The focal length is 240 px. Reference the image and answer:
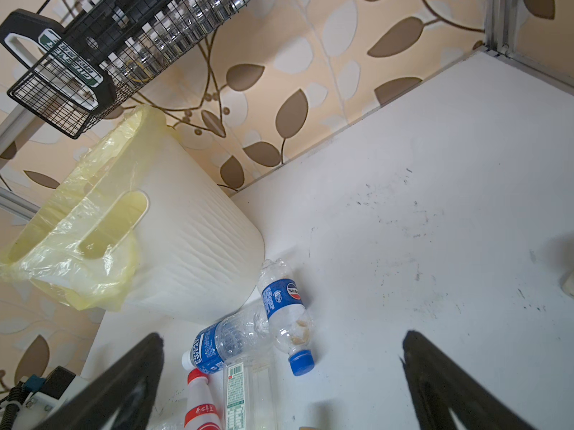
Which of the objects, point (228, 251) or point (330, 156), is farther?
point (330, 156)

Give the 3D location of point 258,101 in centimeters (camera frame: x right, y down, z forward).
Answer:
(-6.5, -23.8, 53.3)

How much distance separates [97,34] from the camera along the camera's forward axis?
295 millimetres

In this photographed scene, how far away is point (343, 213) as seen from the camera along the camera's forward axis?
0.45 metres

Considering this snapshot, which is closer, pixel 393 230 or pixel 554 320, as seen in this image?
pixel 554 320

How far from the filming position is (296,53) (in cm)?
47.8

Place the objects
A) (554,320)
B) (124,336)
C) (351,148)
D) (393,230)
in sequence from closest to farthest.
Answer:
1. (554,320)
2. (393,230)
3. (351,148)
4. (124,336)

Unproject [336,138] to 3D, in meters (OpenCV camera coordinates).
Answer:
(0.115, -0.166, 0.563)

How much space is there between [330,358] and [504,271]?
230 mm

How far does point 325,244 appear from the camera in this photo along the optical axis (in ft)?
1.41

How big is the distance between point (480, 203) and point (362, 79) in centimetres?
33.5

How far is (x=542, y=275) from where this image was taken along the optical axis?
265mm

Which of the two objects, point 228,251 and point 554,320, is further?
point 228,251

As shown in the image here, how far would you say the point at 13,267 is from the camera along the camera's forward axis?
24.5 cm

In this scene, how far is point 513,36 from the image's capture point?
0.47m

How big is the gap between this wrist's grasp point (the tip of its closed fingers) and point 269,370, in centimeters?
31.4

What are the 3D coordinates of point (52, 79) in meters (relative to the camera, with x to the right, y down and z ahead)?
(-0.331, -0.178, 0.328)

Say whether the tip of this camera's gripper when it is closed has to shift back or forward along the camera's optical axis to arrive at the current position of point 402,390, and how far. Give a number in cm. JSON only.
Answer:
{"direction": "forward", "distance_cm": 18.0}

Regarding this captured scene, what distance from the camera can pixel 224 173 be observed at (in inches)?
25.86

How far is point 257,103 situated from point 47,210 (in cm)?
42.7

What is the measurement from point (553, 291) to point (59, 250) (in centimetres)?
51.0

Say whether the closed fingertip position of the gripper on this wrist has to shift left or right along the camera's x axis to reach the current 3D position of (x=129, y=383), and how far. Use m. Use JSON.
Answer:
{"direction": "left", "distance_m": 0.050}

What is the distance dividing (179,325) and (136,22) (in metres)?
0.50

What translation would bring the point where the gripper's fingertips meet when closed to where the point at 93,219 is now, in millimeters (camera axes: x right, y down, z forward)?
(-204, -44, 155)

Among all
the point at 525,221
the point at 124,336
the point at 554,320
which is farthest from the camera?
the point at 124,336

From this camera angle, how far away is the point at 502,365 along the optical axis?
0.25 metres

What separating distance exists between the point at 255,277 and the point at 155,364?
36.6cm
